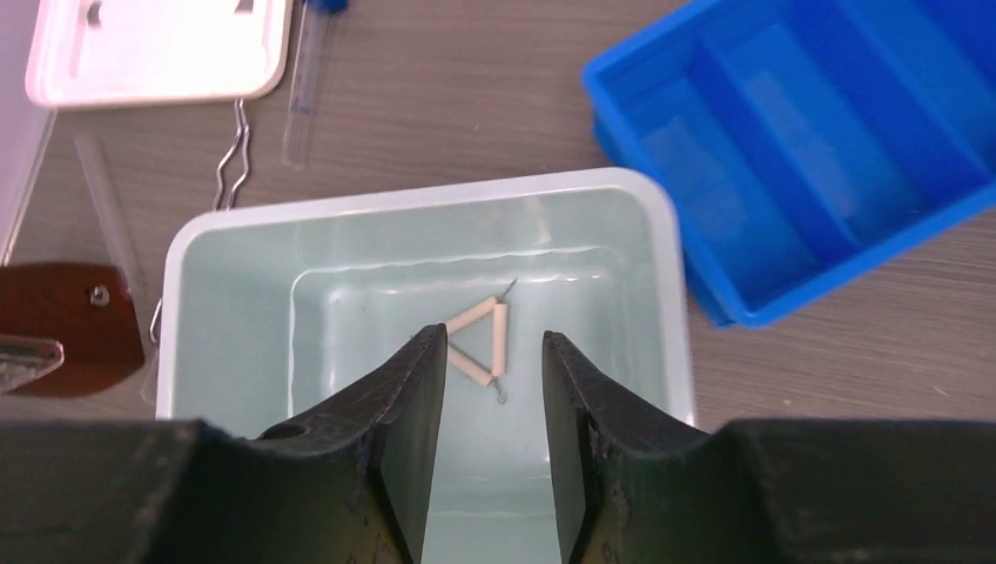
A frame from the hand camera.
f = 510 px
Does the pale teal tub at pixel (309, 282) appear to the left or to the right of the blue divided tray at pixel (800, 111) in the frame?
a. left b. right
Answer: a
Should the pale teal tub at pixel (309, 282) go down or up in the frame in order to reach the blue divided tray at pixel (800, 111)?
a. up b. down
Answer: a
